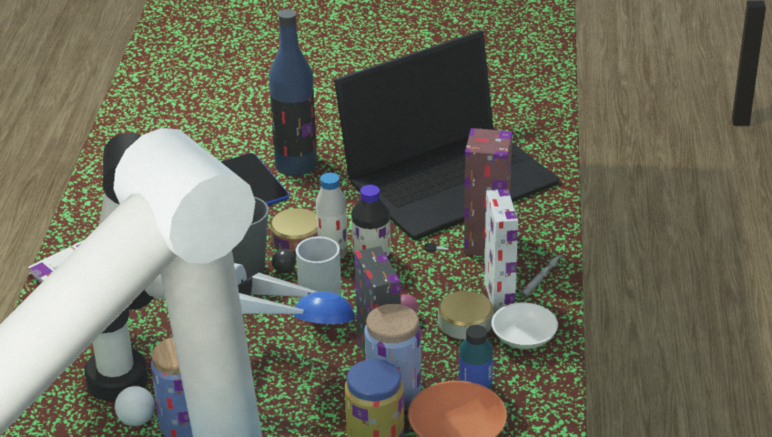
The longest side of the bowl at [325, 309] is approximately 0.08 meters.
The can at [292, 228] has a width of 0.07 meters.
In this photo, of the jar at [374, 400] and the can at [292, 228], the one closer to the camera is the jar.
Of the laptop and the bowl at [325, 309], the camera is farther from the laptop.
